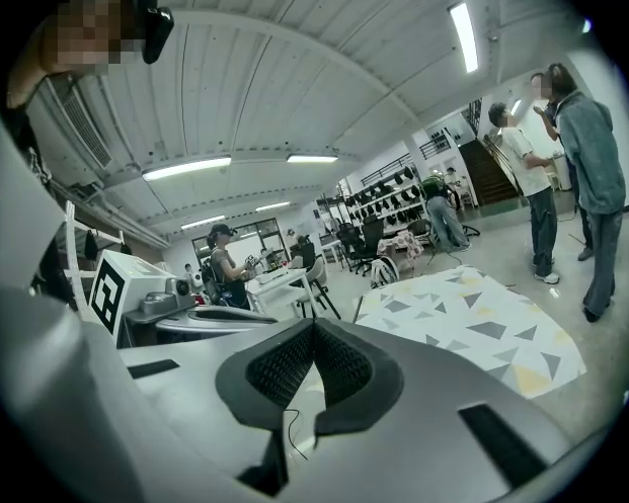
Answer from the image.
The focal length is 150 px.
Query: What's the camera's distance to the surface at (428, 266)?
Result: The surface at (428, 266) appears at a camera distance of 212.3 cm.
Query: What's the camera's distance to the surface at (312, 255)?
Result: The surface at (312, 255) appears at a camera distance of 291.5 cm.
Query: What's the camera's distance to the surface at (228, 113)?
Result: The surface at (228, 113) appears at a camera distance of 134.9 cm.
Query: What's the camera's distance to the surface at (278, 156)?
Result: The surface at (278, 156) appears at a camera distance of 253.3 cm.
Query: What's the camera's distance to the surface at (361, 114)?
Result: The surface at (361, 114) appears at a camera distance of 211.9 cm.
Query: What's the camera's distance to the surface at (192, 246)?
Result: The surface at (192, 246) appears at a camera distance of 437.0 cm.
